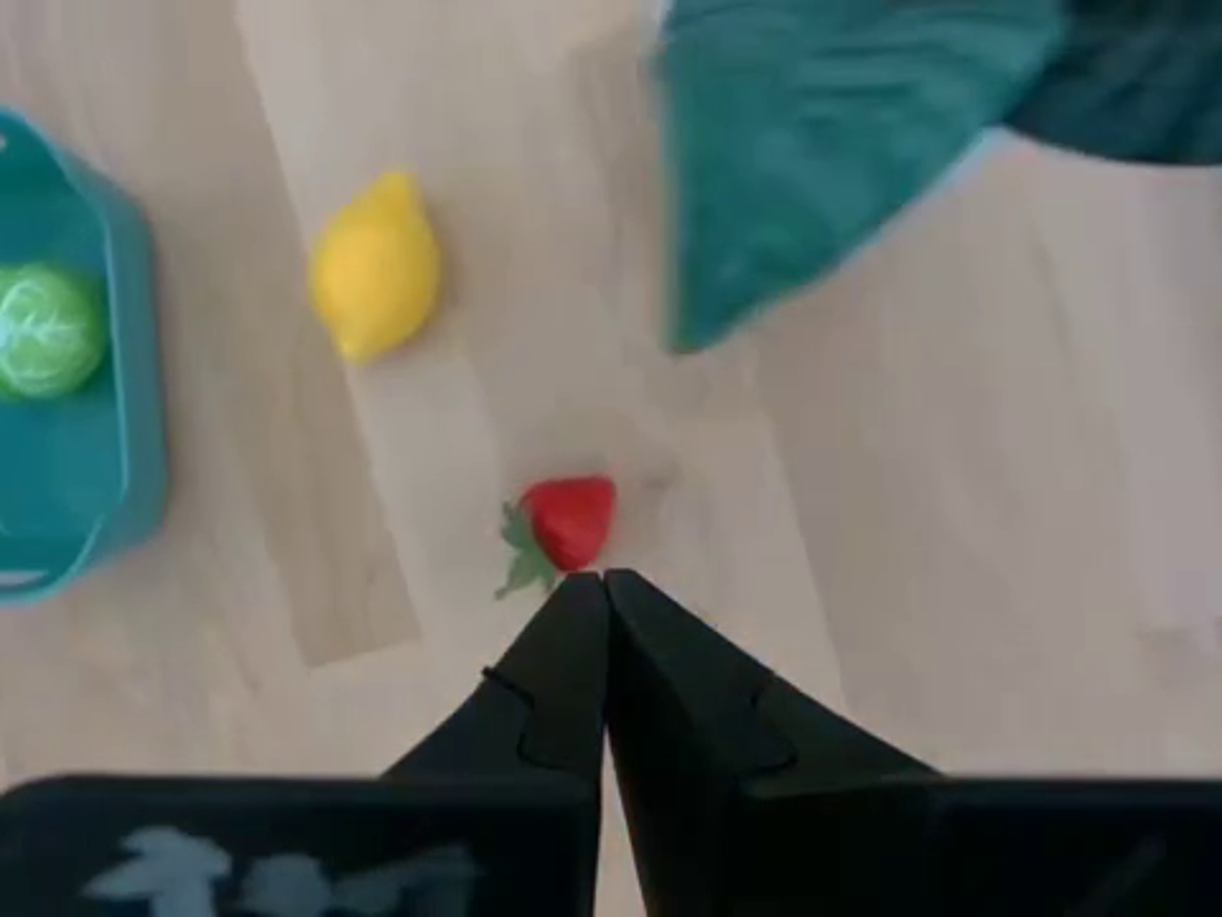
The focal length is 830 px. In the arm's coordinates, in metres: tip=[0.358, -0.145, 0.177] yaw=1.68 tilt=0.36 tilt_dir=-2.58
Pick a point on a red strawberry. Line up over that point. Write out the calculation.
Red strawberry: at (556, 523)
Going straight down, the gripper lands at: (640, 492)
Gap right in the picture ~ -0.026 m
Gap up in the picture ~ -0.008 m
Picture right, in the arm's axes = (cos(yaw), sin(yaw)) = (cos(1.68), sin(1.68)) = (-0.109, 0.994)
Picture up, in the arm's axes = (-sin(yaw), cos(yaw)) = (-0.994, -0.109)
Move = gap right * picture right + gap up * picture up = -0.026 * (-0.109, 0.994) + (-0.008) * (-0.994, -0.109) = (0.011, -0.025) m
Goal = tip + move = (0.358, -0.145) + (0.011, -0.025) = (0.369, -0.170) m
Length of the move = sqrt(0.011**2 + (-0.025)**2) = 0.027 m
Lined up already (within 0.02 m)? 0.027 >= 0.02, so no
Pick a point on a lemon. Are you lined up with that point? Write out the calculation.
Lemon: at (375, 258)
Going straight down, the gripper lands at: (640, 492)
Gap right in the picture ~ -0.082 m
Gap up in the picture ~ 0.074 m
Picture right, in the arm's axes = (cos(yaw), sin(yaw)) = (cos(1.68), sin(1.68)) = (-0.109, 0.994)
Picture up, in the arm's axes = (-sin(yaw), cos(yaw)) = (-0.994, -0.109)
Move = gap right * picture right + gap up * picture up = -0.082 * (-0.109, 0.994) + 0.074 * (-0.994, -0.109) = (-0.065, -0.090) m
Goal = tip + move = (0.358, -0.145) + (-0.065, -0.090) = (0.293, -0.235) m
Length of the move = sqrt((-0.065)**2 + (-0.090)**2) = 0.111 m
Lined up (within 0.02 m)? 0.111 >= 0.02, so no
